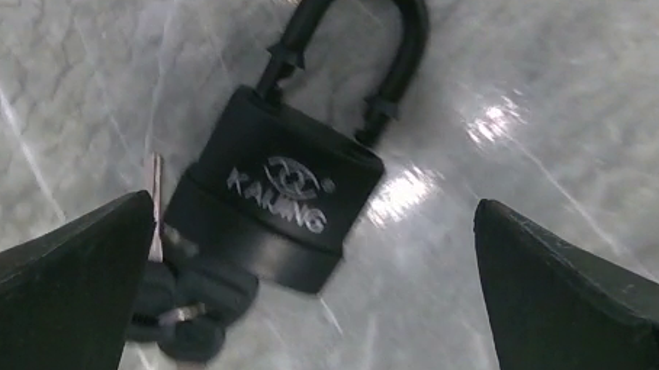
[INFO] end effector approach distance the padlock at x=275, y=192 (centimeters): 1.5
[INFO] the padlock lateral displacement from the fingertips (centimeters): left by 1.3
